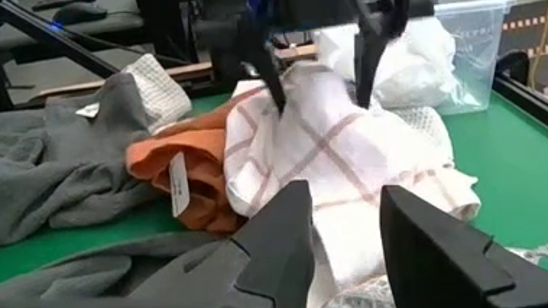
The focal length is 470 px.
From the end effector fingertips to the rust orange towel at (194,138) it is thirty-four centimetres.
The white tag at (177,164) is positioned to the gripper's left.
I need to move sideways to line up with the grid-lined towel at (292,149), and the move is two centimetres to the left.
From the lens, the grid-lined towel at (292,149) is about thirty-five centimetres away.
